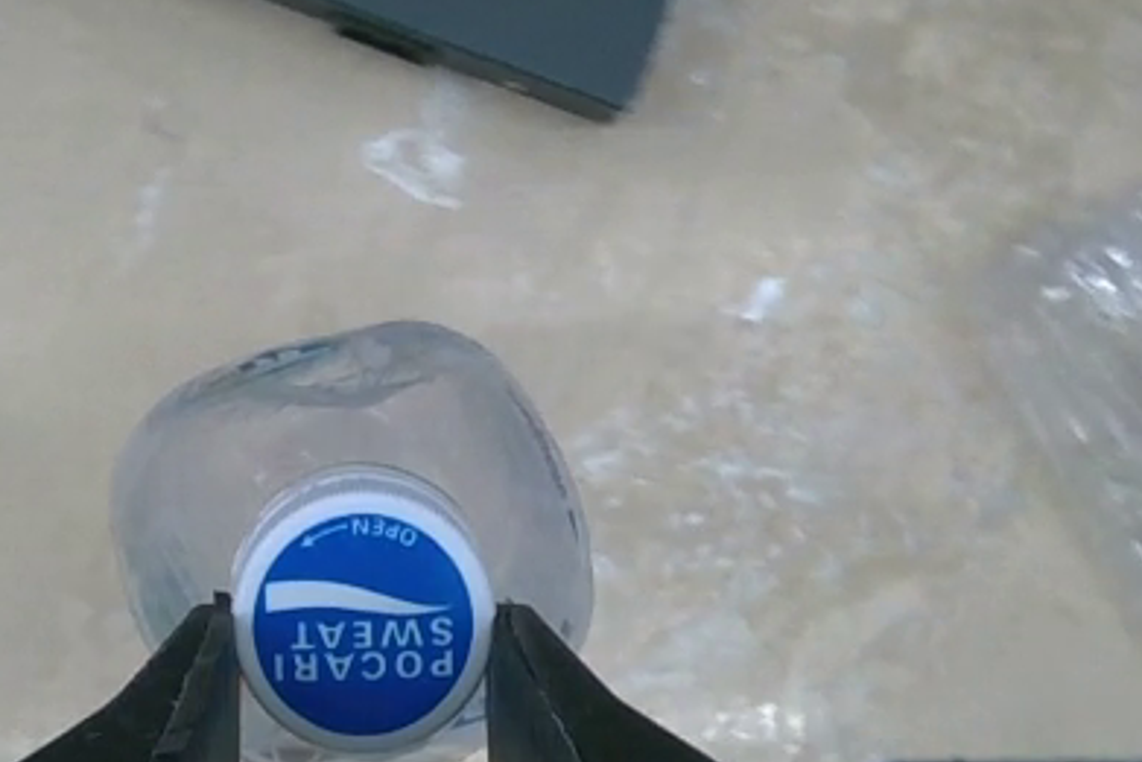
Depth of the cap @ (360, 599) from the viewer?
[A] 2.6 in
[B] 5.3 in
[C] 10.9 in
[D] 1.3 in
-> B
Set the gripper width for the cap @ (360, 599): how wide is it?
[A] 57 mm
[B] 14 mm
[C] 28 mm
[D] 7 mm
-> C
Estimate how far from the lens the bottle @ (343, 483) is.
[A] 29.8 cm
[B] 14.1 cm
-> B
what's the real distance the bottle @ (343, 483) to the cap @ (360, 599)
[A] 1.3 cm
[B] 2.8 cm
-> A
